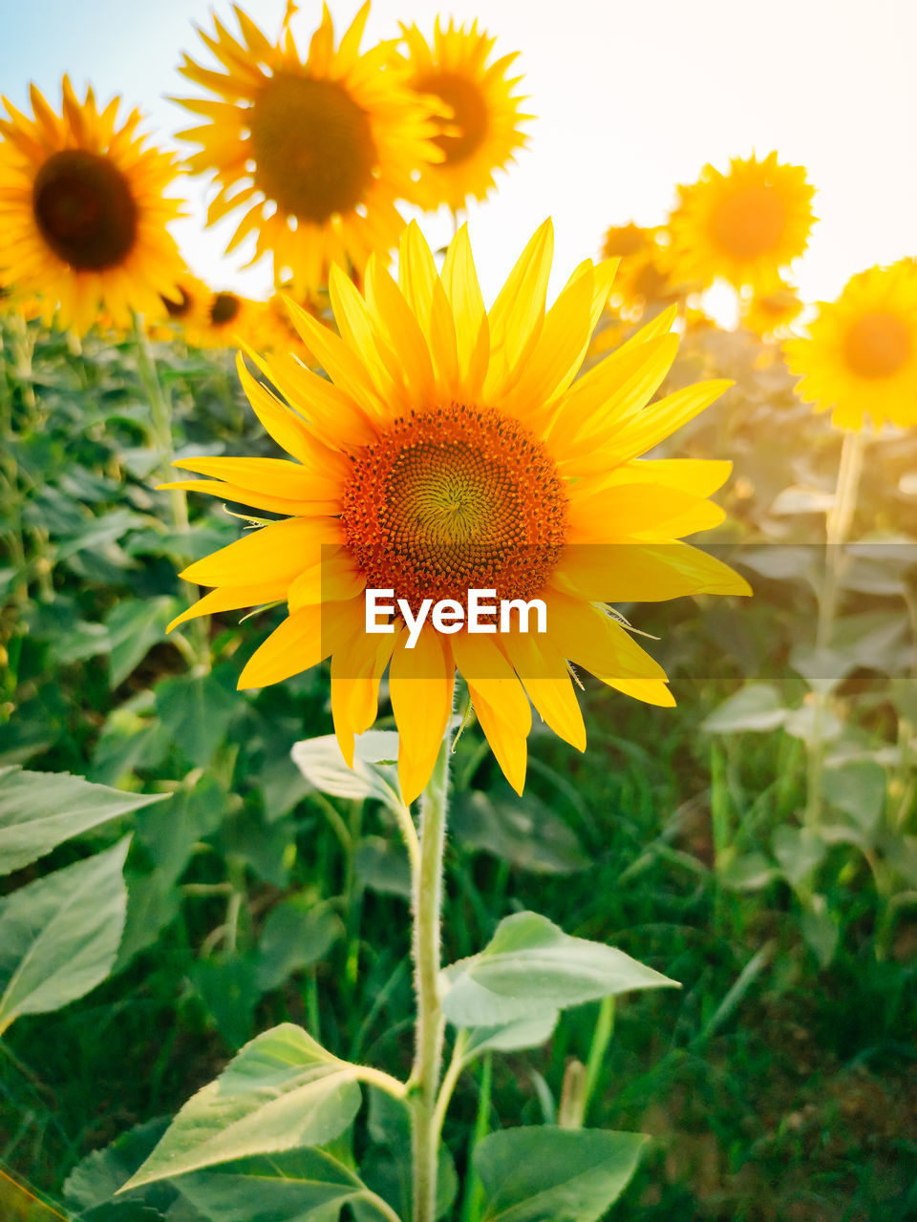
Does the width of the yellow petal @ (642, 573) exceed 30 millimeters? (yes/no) no
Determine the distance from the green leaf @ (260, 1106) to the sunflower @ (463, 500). 227 millimeters
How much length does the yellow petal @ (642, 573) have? About 67 millimeters.
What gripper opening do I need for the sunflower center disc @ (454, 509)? Somewhere near 80 millimeters.
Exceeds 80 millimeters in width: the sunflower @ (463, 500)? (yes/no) yes
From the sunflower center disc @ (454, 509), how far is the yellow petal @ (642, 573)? 73 millimeters
